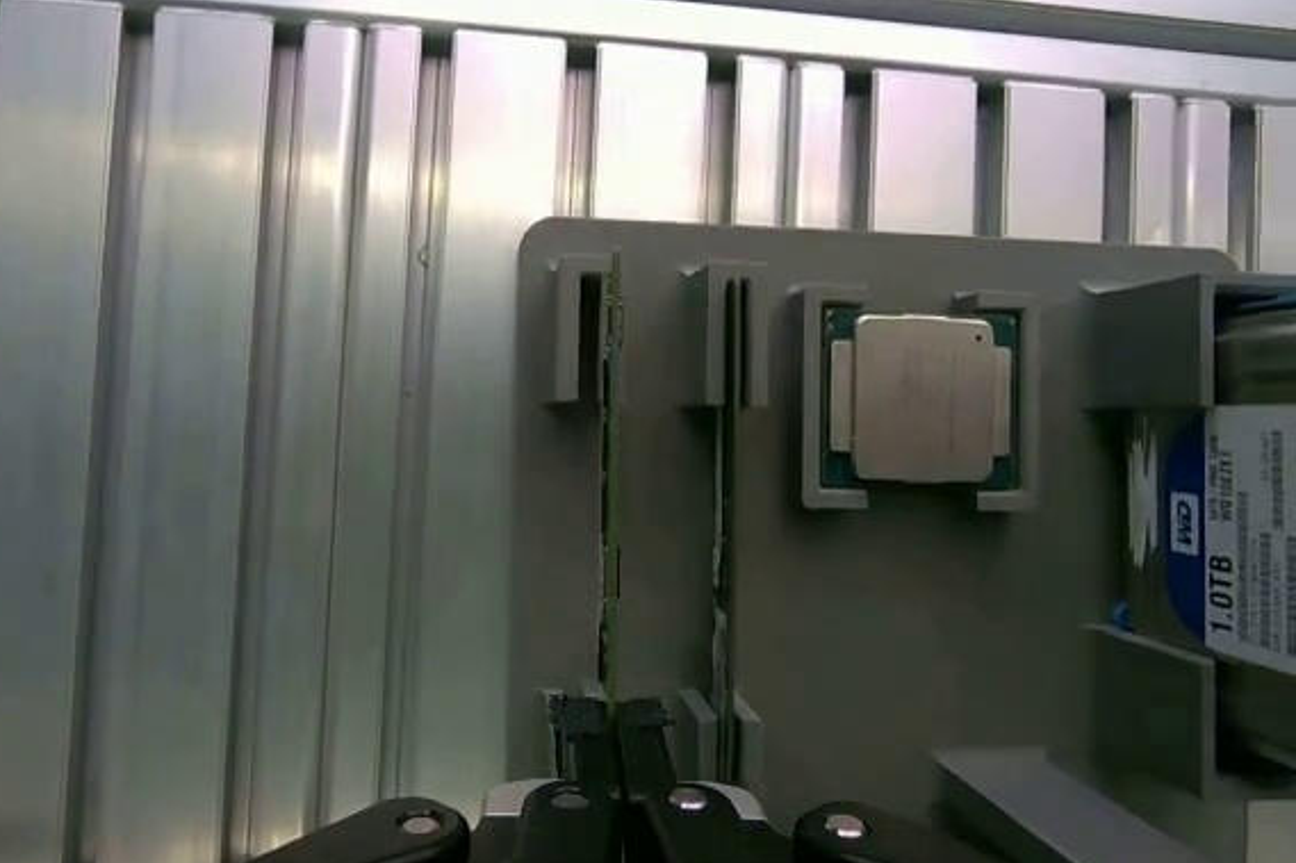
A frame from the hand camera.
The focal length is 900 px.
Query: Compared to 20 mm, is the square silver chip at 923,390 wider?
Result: Yes.
